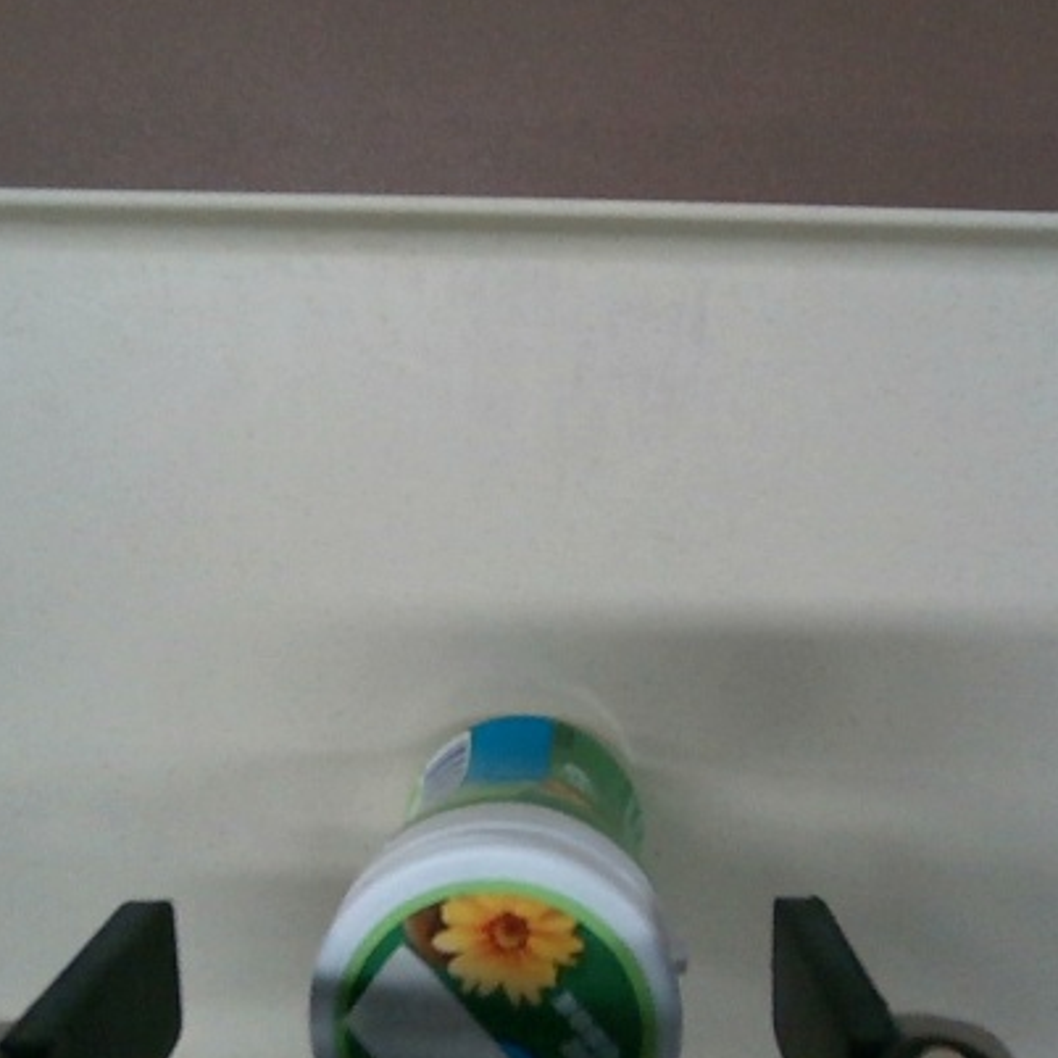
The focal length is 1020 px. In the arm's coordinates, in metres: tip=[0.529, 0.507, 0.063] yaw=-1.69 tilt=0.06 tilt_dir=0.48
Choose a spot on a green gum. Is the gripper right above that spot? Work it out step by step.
Green gum: at (503, 996)
Spot straight below the gripper: (480, 907)
Gap right in the picture ~ 0.005 m
Gap up in the picture ~ -0.004 m
Picture right, in the arm's axes = (cos(yaw), sin(yaw)) = (cos(-1.69), sin(-1.69)) = (-0.119, -0.993)
Picture up, in the arm's axes = (-sin(yaw), cos(yaw)) = (0.993, -0.119)
Move = gap right * picture right + gap up * picture up = 0.005 * (-0.119, -0.993) + (-0.004) * (0.993, -0.119) = (-0.005, -0.004) m
New position = tip + move = (0.529, 0.507) + (-0.005, -0.004) = (0.524, 0.503) m
Distance to move = sqrt((-0.005)**2 + (-0.004)**2) = 0.006 m
Lined up (within 0.02 m)? 0.006 < 0.02, so yes
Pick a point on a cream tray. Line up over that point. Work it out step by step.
Cream tray: at (217, 453)
Spot straight below the gripper: (480, 907)
Gap right in the picture ~ -0.064 m
Gap up in the picture ~ 0.072 m
Picture right, in the arm's axes = (cos(yaw), sin(yaw)) = (cos(-1.69), sin(-1.69)) = (-0.119, -0.993)
Picture up, in the arm's axes = (-sin(yaw), cos(yaw)) = (0.993, -0.119)
Move = gap right * picture right + gap up * picture up = -0.064 * (-0.119, -0.993) + 0.072 * (0.993, -0.119) = (0.079, 0.055) m
New position = tip + move = (0.529, 0.507) + (0.079, 0.055) = (0.608, 0.562) m
Distance to move = sqrt(0.079**2 + 0.055**2) = 0.096 m
Lined up before the move (within 0.02 m)? 0.096 >= 0.02, so no
